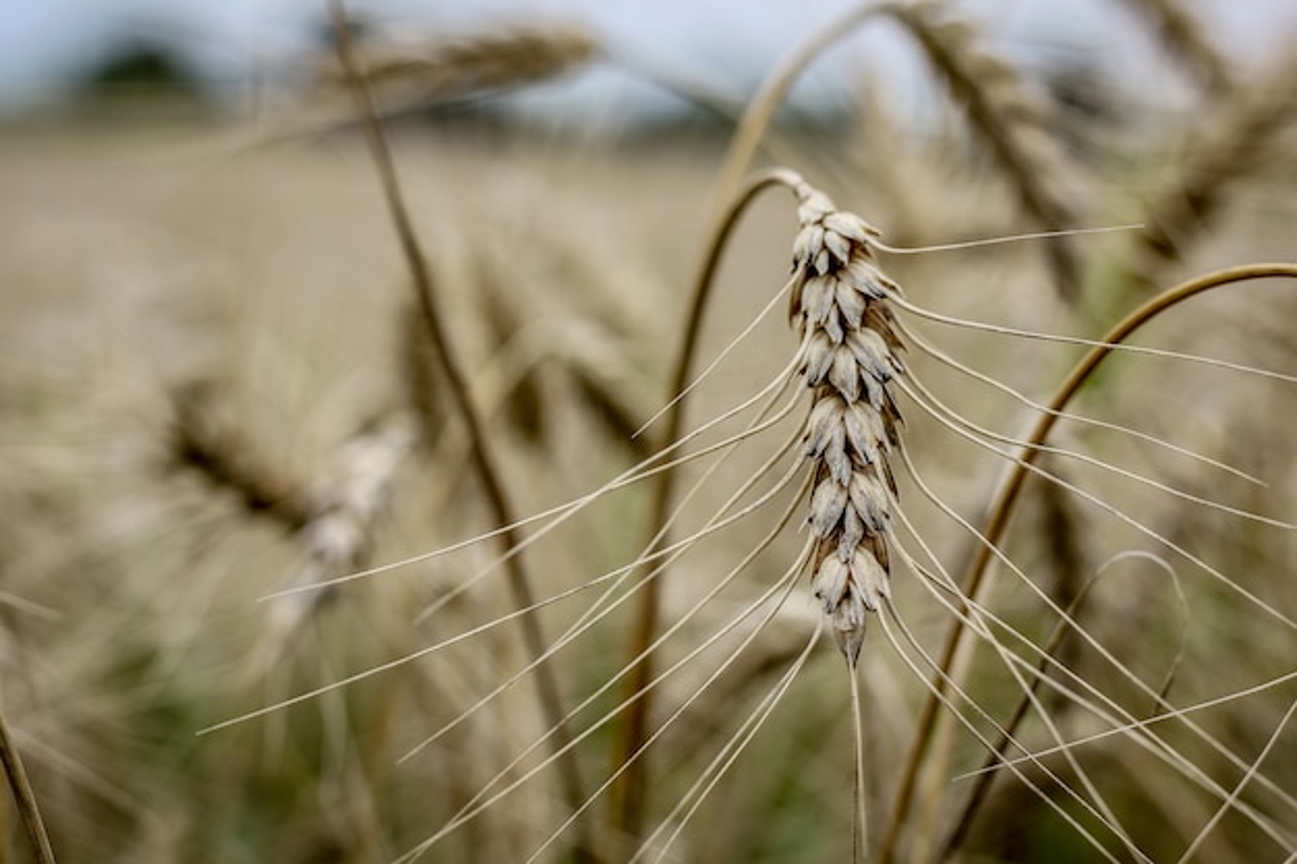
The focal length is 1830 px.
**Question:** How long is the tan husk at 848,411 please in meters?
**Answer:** 0.080

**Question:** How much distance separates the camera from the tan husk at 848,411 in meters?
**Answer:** 0.313

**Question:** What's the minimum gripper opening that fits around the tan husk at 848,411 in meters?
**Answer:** 0.015

